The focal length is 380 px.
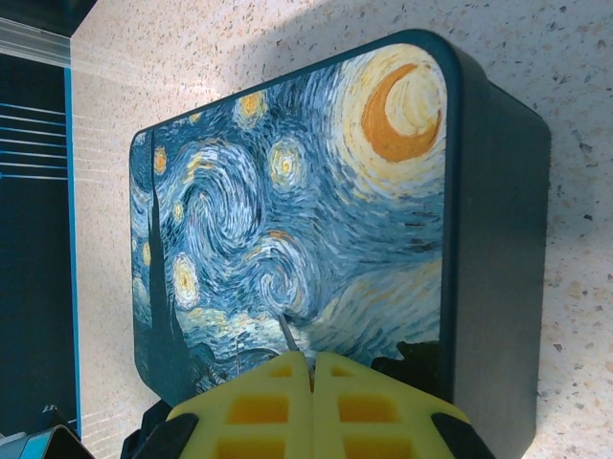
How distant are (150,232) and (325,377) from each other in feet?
0.411

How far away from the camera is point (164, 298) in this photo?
16.5 centimetres

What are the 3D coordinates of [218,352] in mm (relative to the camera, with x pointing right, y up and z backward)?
(-32, -43, -134)

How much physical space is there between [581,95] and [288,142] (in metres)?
0.096

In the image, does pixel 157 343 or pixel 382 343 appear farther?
pixel 157 343

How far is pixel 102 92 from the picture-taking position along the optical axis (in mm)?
464

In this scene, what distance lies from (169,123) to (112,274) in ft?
1.210

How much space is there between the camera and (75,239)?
2.082 ft

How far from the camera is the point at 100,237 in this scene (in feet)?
1.610

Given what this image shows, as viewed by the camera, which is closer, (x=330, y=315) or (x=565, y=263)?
(x=330, y=315)

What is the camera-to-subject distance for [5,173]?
0.589 m

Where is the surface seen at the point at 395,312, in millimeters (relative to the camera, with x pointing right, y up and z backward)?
(19, -17, -81)

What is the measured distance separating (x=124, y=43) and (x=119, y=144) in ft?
0.359

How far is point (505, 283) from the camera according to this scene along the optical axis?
0.094 metres

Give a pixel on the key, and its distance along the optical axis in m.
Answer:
(289, 337), 0.103 m

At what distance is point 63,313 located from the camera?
65.3 centimetres

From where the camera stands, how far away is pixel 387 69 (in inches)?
3.12

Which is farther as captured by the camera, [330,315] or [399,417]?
[330,315]
